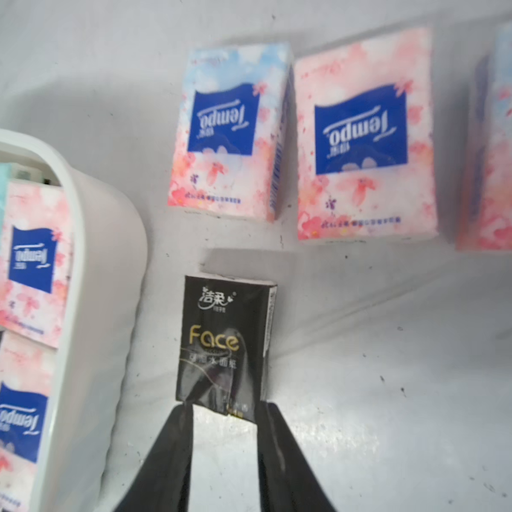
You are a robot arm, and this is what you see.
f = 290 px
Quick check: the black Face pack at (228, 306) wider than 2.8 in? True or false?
false

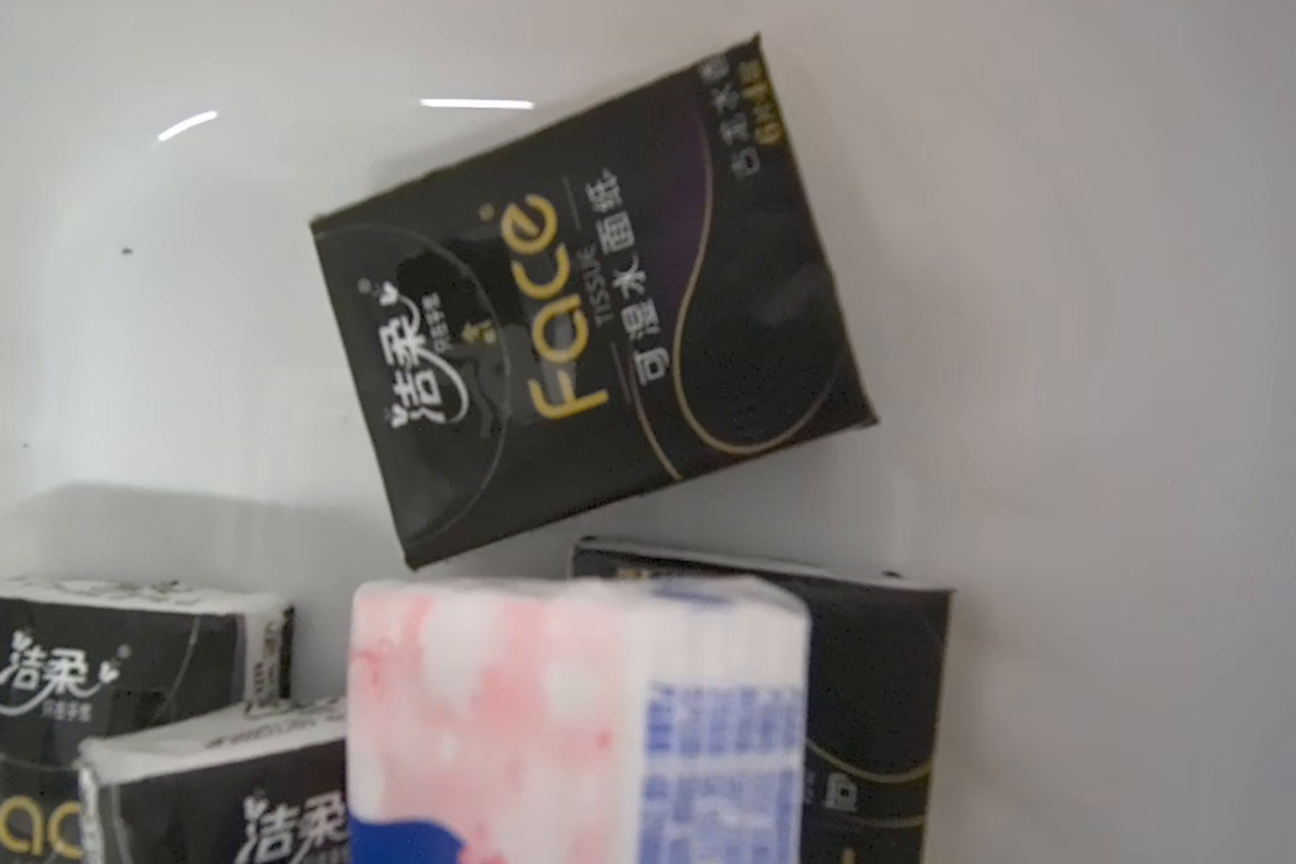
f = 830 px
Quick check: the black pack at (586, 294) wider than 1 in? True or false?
true

